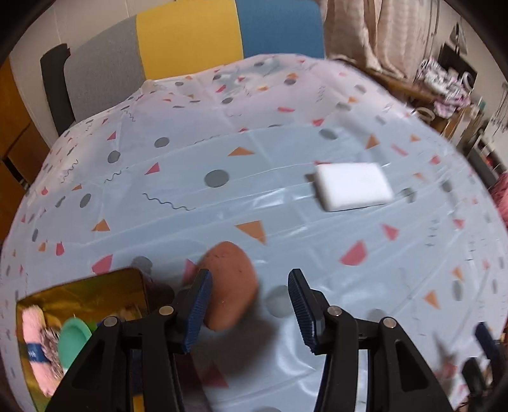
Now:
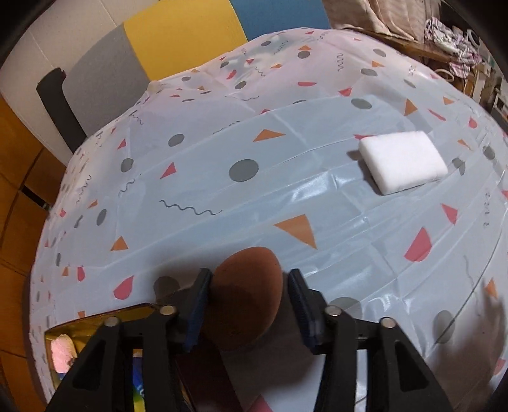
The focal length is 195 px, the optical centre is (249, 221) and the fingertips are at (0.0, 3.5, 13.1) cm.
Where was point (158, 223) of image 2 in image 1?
[139, 212]
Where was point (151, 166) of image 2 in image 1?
[137, 162]
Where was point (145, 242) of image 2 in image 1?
[126, 227]
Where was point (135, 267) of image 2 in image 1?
[115, 247]
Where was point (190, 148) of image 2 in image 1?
[173, 152]
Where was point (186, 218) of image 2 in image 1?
[164, 210]
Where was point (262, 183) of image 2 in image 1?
[229, 190]
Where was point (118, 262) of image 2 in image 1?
[99, 241]
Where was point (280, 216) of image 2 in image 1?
[241, 218]
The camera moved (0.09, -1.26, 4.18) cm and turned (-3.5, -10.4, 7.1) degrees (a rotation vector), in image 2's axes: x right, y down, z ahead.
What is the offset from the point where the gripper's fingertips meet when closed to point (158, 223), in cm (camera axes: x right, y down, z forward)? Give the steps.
In image 1: (139, 212)
Lens distortion: too large to triangulate
Estimated depth ≈ 19.0 cm
Right of the camera ≈ -9.6 cm
Down from the camera ≈ 0.3 cm
From the fingertips = (right, down, depth) − fingertips = (-9.6, 0.3, 19.0) − (0.0, 3.5, 13.1) = (-9.6, -3.2, 5.9) cm
Is that point where the fingertips would close? no
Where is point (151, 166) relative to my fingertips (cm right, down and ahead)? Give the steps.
In image 1: (137, 162)
Lens distortion: too large to triangulate
Estimated depth ≈ 25.8 cm
Right of the camera ≈ -14.8 cm
Down from the camera ≈ -8.2 cm
From the fingertips = (right, down, depth) − fingertips = (-14.8, -8.2, 25.8) − (0.0, 3.5, 13.1) = (-14.8, -11.7, 12.7) cm
Is that point where the fingertips would close? no
